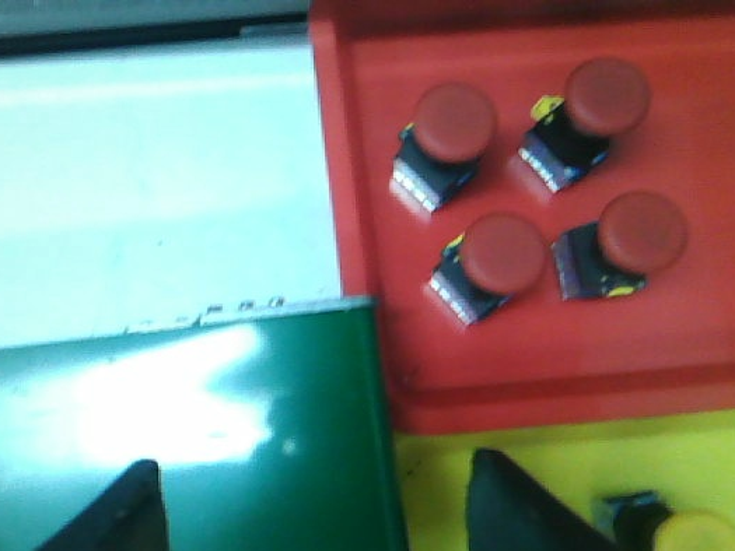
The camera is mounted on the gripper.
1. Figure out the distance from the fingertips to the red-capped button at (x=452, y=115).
23.6 centimetres
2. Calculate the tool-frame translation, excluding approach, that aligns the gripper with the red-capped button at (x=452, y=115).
5.7 centimetres to the right, then 4.8 centimetres up
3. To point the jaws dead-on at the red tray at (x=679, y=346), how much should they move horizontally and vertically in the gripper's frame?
18.8 centimetres to the right, then 7.1 centimetres down
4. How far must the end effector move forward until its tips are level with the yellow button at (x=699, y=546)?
13.5 centimetres
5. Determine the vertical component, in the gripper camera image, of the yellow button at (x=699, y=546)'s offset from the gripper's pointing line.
11.4 centimetres down
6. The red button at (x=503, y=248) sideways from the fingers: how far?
7.7 centimetres to the right
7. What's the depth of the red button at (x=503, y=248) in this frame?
29.8 centimetres
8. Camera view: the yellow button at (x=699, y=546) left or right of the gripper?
right
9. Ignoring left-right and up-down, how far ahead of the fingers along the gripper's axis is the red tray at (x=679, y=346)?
24.2 centimetres
